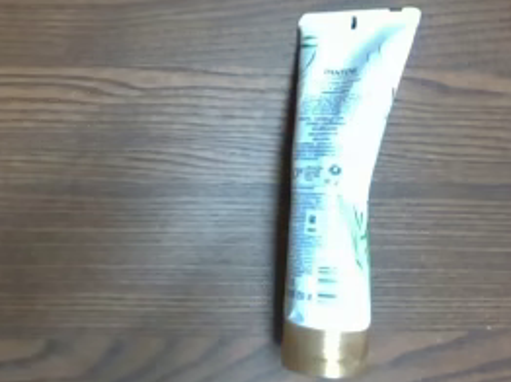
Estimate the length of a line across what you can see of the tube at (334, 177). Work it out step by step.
Physical span: about 21.0 cm
Opposite edges: (303, 374), (361, 10)
Span in the image = sqrt((361 - 303)^2 + (374 - 10)^2) = 369 px
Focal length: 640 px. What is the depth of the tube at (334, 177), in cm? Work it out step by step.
Depth = focal length * physical span / span in the image = 640 * 21.0 / 369 = 36.4 cm
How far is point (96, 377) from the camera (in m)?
0.370
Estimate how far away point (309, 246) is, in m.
0.344
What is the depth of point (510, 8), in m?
0.419
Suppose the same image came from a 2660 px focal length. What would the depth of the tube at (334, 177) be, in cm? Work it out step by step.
Depth = focal length * physical span / span in the image = 2660 * 21.0 / 369 = 151.4 cm
